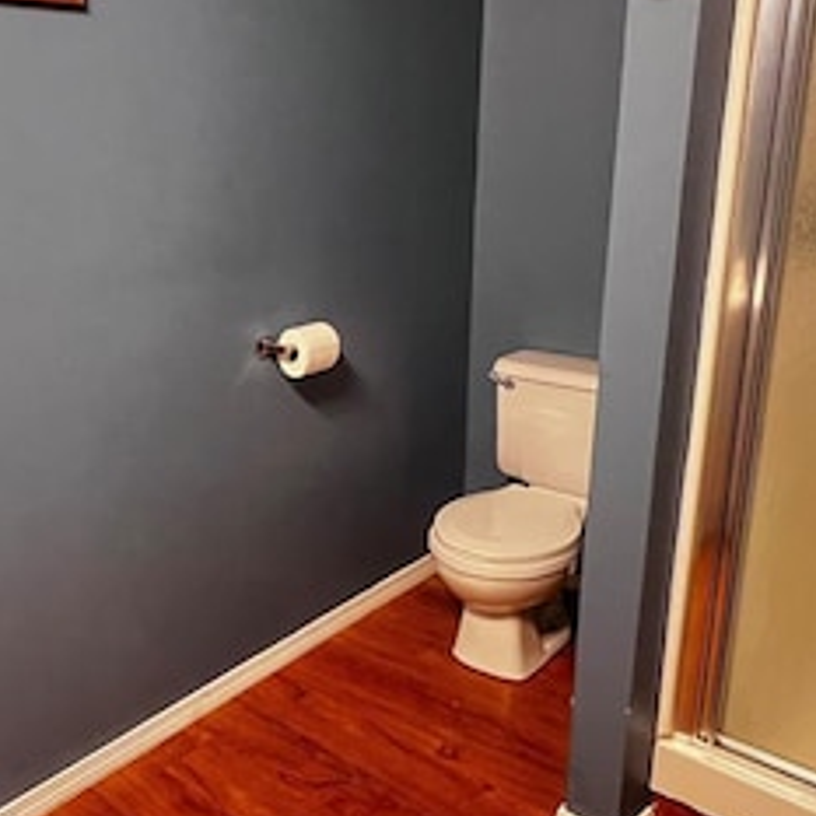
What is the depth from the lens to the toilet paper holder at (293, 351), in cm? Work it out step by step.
Opposite edges: (257, 358), (341, 337)
True size across the line of sight ~ 19.2 cm
Size in the image = sqrt((341 - 257)**2 + (358 - 337)**2) = 87 px
Focal length ~ 900 px
Distance = focal length * true size / size in the image = 900 * 19.2 / 87 = 198.6 cm
